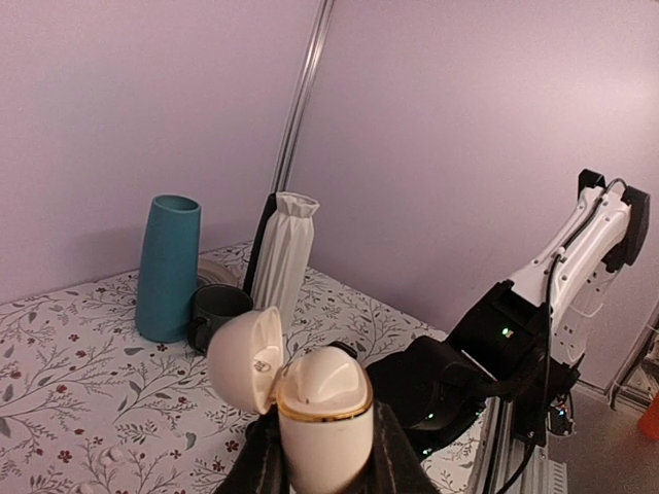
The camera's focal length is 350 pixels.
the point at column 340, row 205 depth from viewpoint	91 cm
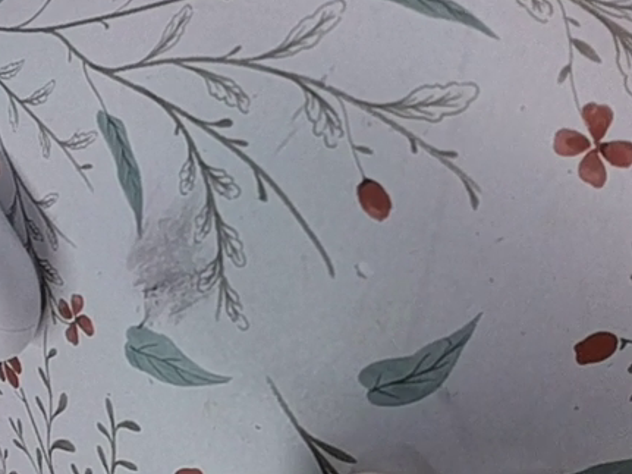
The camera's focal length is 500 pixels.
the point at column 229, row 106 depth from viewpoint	10 cm
